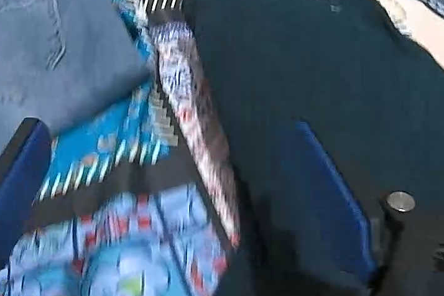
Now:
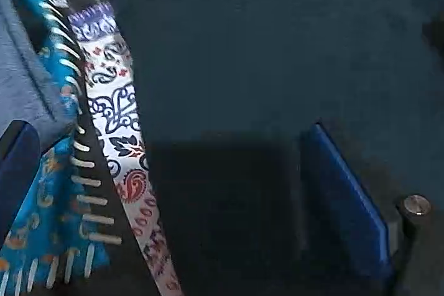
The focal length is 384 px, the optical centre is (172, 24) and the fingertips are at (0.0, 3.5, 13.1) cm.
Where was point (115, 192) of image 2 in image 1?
[175, 117]
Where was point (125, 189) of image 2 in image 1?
[181, 116]
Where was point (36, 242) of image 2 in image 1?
[122, 141]
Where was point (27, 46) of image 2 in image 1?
[127, 36]
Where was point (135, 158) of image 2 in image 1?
[188, 101]
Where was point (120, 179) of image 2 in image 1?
[178, 111]
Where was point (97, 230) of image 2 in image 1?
[162, 136]
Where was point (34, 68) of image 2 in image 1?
[132, 47]
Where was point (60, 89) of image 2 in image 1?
[146, 59]
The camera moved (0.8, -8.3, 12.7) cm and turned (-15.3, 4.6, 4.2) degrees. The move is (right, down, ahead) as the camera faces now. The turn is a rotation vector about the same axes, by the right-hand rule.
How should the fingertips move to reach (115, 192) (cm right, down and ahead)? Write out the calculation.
Same point in image 1: (175, 117)
Lens distortion: noticeable, but triangulation still works here
Corrected for the turn = (175, 117) rotated by (15.3, -4.6, -4.2) degrees = (147, 13)
Parallax in y = 13 - 192 = -179 px
Pixels from centre = 13 - 24 = -11 px
Depth = (focal length · move down - pixels from centre · move ahead) / parallax = (384 · (-8.3) - (-11) · 12.7) / (-179) = (-3187.2 - (-139.7)) / (-179) = -3047.5 / (-179) = 17.0 cm
Right of the camera ≈ -2.7 cm
Down from the camera ≈ 8.1 cm
Offset = (right, down, depth) - fingertips = (-2.7, 8.1, 17.0) - (0.0, 3.5, 13.1) = (-2.7, 4.6, 3.9) cm
Would the fingertips close on that exact spot? no
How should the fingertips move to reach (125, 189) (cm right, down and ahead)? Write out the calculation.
Same point in image 1: (181, 116)
Lens distortion: noticeable, but triangulation still works here
Corrected for the turn = (181, 116) rotated by (15.3, -4.6, -4.2) degrees = (153, 12)
Parallax in y = 12 - 189 = -177 px
Pixels from centre = 12 - 24 = -12 px
Depth = (focal length · move down - pixels from centre · move ahead) / parallax = (384 · (-8.3) - (-12) · 12.7) / (-177) = (-3187.2 - (-152.4)) / (-177) = -3034.8 / (-177) = 17.1 cm
Right of the camera ≈ -2.3 cm
Down from the camera ≈ 8.0 cm
Offset = (right, down, depth) - fingertips = (-2.3, 8.0, 17.1) - (0.0, 3.5, 13.1) = (-2.3, 4.5, 4.0) cm
Would the fingertips close on that exact spot? no
